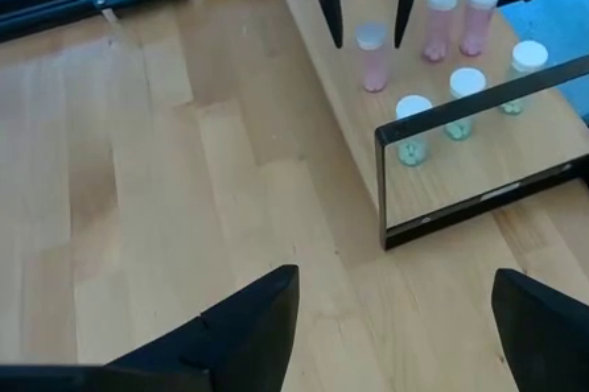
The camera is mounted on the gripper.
Operator: Which direction, up or down in its own view, must the hand go to point right at the pinkish bottle at 482,9?
a: down b: up
Robot: b
Operator: Relative to where the hand is now, is the translucent bottle at 530,56 left or right?
a: right b: left
Robot: a
Operator: Determine whether the pinkish bottle at 482,9 is positioned to the right of the gripper in the frame.
a: No b: Yes
Robot: b
